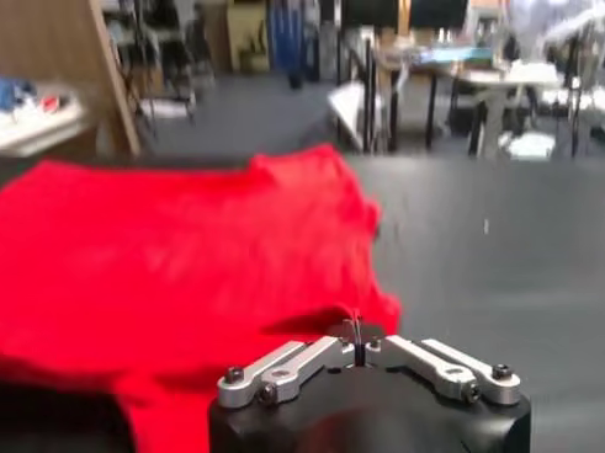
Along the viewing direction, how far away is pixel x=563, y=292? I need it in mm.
387

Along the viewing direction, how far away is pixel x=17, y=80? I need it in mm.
1435

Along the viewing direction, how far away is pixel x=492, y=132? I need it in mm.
1528

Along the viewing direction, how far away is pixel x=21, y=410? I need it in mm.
289

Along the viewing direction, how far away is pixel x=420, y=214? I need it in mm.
570

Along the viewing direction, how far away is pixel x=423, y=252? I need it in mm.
469

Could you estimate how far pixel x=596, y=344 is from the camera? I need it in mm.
318

